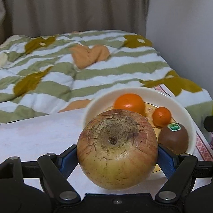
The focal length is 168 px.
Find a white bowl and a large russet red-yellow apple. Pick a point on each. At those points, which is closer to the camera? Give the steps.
White bowl: pixel (184, 109), depth ≈ 30.7 cm
Large russet red-yellow apple: pixel (117, 149), depth ≈ 11.7 cm
Depths: 11.7 < 30.7
Closer: large russet red-yellow apple
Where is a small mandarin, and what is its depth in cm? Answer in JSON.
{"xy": [161, 116], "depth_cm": 29.6}
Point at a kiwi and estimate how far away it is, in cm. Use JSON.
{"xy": [173, 136], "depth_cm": 25.0}
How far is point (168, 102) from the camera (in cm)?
33.1
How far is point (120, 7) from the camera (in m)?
1.221
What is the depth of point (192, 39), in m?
0.801
